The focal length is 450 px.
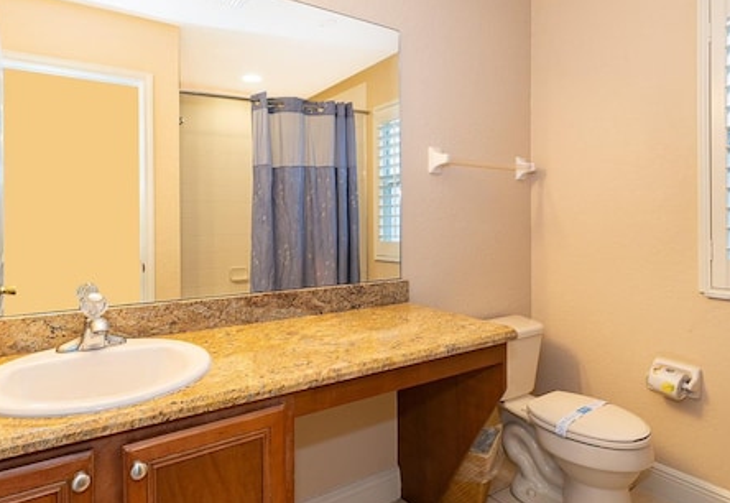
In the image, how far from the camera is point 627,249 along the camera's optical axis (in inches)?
79.9

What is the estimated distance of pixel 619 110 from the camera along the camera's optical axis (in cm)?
201

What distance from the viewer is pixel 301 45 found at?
165 cm

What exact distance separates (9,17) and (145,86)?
37cm

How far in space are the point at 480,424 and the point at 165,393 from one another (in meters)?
1.14

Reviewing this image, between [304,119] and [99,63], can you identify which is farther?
[304,119]

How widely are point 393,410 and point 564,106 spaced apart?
1.65 m

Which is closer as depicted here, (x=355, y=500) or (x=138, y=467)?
(x=138, y=467)

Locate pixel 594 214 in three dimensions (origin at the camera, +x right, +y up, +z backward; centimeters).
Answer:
(106, 18, -213)

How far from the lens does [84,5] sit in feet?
4.12

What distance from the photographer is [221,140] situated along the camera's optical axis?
1.50 metres

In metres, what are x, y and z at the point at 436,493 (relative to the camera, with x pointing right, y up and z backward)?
(0.28, -0.95, -1.85)

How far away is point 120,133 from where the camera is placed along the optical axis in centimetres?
134

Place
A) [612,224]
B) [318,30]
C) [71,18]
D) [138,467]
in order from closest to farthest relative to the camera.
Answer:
[138,467] → [71,18] → [318,30] → [612,224]

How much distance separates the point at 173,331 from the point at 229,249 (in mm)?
317

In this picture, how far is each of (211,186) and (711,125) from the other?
6.13 ft

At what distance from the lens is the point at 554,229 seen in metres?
2.29

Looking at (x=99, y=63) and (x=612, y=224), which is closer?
(x=99, y=63)

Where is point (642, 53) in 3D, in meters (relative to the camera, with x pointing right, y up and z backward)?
(1.18, 0.85, -1.93)

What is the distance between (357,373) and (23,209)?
3.33ft

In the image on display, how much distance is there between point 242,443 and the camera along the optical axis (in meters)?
1.01

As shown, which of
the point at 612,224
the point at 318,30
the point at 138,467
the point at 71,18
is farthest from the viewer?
the point at 612,224

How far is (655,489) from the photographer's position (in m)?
2.00
